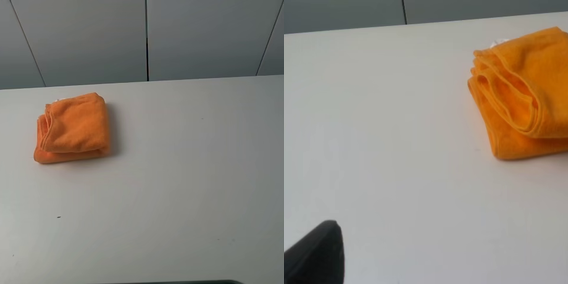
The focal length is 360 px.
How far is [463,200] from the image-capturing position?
42.5 centimetres

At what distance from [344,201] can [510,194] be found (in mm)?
198

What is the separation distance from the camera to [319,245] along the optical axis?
0.312ft

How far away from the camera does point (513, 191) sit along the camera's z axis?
429 millimetres

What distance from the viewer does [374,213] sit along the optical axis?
422 millimetres

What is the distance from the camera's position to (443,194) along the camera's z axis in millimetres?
432

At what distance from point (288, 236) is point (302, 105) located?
0.210m

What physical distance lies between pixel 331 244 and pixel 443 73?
0.496m

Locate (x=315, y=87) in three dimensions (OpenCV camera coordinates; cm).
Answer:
(-17.0, -8.5, 56.9)

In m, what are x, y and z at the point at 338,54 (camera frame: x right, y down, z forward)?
(-0.149, -0.149, 0.622)

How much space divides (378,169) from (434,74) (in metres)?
0.197

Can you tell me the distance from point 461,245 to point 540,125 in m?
0.161

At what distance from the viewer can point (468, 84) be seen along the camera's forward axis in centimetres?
52.7

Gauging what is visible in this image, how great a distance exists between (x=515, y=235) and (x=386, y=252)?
0.465 ft

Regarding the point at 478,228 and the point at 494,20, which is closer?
the point at 478,228

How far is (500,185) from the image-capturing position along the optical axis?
1.429 feet

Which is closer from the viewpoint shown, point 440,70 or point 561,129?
point 561,129

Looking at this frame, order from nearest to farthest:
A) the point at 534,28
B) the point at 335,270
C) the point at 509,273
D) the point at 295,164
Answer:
1. the point at 335,270
2. the point at 509,273
3. the point at 295,164
4. the point at 534,28

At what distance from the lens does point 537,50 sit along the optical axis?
50.4cm

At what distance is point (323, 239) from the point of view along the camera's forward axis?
0.321ft

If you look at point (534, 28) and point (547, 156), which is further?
point (534, 28)

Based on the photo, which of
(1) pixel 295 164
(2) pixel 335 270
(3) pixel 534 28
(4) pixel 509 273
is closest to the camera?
(2) pixel 335 270

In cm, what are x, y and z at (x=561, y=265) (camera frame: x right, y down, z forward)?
(14.0, 12.8, 37.1)
